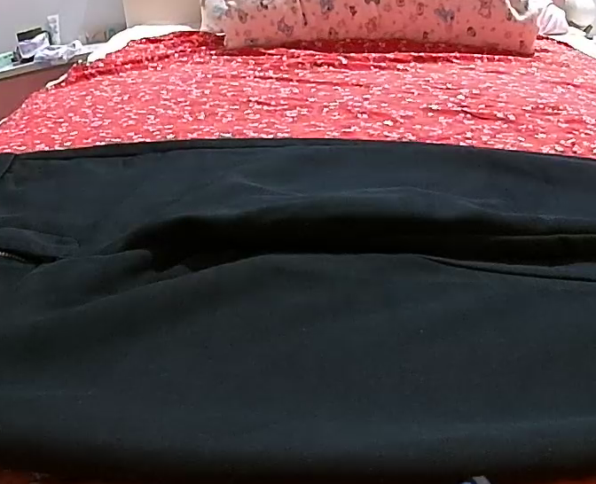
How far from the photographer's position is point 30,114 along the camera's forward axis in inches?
31.30

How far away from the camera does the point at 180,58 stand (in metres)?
1.11

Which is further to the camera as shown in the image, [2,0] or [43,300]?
[2,0]

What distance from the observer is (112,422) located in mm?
162

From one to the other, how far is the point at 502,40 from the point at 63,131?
89.4 centimetres

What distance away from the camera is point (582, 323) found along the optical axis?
0.820ft

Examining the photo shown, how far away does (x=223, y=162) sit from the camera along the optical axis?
45.7 centimetres

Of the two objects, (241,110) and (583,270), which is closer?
(583,270)

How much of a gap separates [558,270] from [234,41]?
964mm

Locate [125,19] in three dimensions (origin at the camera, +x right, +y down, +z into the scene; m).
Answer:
(-0.564, -0.792, 1.737)

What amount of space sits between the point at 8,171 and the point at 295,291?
363 mm

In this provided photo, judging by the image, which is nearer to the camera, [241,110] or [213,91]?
[241,110]

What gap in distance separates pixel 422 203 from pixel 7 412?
254mm

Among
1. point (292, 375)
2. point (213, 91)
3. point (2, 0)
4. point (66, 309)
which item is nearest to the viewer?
point (292, 375)

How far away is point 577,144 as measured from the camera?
1.838ft

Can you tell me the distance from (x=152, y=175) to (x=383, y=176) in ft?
0.61

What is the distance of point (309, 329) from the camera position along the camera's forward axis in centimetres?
25.2

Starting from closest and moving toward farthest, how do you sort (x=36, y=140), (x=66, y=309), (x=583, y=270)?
(x=66, y=309) < (x=583, y=270) < (x=36, y=140)

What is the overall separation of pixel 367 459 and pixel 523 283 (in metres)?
0.18

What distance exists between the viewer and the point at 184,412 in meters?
0.18

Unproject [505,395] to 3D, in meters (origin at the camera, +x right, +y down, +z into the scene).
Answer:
(0.086, 0.059, 0.206)

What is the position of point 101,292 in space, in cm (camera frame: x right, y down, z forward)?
(-10.4, 2.5, 27.8)

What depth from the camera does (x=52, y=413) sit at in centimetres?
16.3
